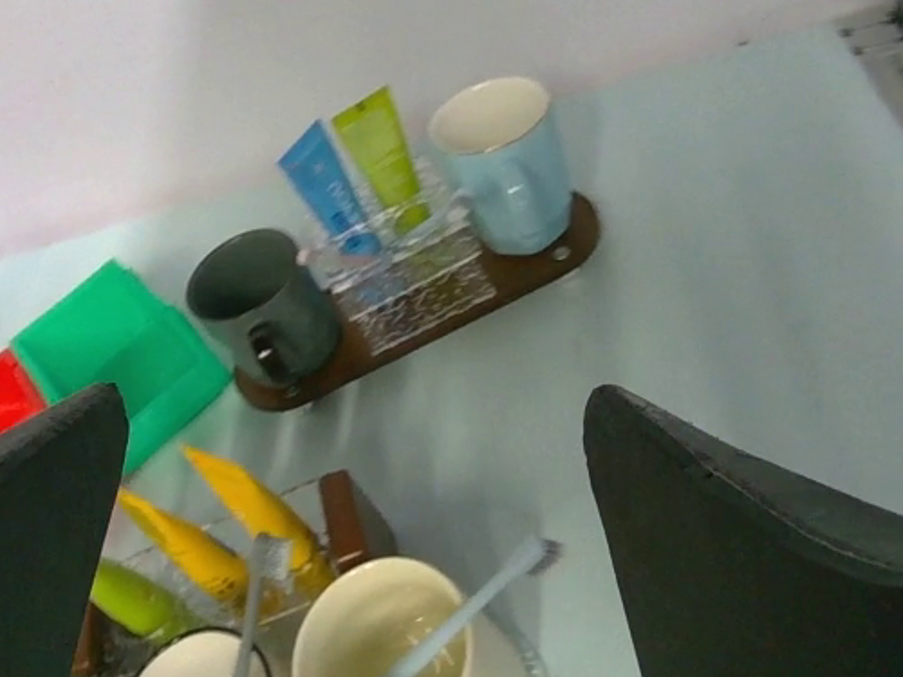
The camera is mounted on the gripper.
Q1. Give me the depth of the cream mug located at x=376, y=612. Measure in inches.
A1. around 15.7 in

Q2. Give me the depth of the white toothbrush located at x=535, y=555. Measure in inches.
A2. around 12.2 in

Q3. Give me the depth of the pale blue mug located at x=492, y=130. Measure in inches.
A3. around 21.2 in

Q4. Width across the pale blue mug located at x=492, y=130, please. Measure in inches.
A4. around 3.0 in

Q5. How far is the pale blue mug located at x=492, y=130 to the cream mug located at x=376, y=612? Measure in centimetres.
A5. around 32.5 cm

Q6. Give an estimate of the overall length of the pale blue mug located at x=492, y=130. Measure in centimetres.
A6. around 12.5 cm

